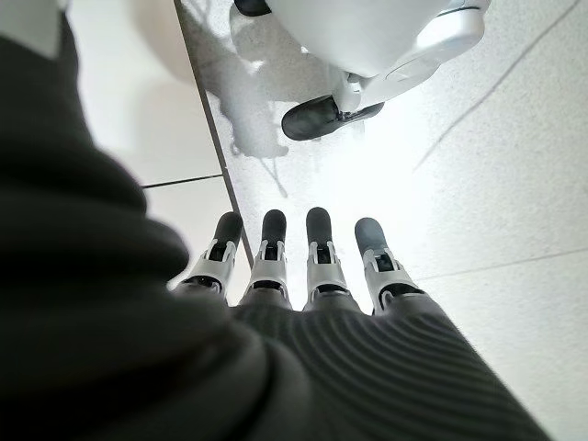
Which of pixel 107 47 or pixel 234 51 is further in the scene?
pixel 234 51

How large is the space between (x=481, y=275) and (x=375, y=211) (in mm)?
230

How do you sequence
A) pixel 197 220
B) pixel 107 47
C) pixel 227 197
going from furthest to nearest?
1. pixel 227 197
2. pixel 197 220
3. pixel 107 47

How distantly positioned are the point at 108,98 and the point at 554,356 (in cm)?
83.4

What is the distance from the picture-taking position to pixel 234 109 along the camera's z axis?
1.865 ft

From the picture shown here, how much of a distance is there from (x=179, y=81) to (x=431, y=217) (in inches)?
19.63

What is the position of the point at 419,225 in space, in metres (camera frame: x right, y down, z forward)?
(0.279, 0.044, 0.567)

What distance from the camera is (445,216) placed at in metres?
0.560

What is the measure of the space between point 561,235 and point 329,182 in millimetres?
421

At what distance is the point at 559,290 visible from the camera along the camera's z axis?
55.2 cm

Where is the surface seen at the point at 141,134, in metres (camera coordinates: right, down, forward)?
(-0.133, -0.068, 0.295)

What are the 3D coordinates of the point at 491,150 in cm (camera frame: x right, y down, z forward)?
(38.8, -9.4, 53.4)

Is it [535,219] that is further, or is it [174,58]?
[535,219]

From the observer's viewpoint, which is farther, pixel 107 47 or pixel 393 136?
pixel 393 136

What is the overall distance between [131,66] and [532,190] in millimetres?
661

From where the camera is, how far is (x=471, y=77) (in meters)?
0.520

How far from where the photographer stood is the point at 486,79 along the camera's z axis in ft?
1.701

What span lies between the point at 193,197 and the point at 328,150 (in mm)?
299

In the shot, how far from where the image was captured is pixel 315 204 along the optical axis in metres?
0.580

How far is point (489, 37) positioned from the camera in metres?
0.508

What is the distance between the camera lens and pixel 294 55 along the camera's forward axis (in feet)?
1.793

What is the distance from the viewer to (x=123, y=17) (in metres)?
0.320

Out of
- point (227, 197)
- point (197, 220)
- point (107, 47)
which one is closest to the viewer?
point (107, 47)
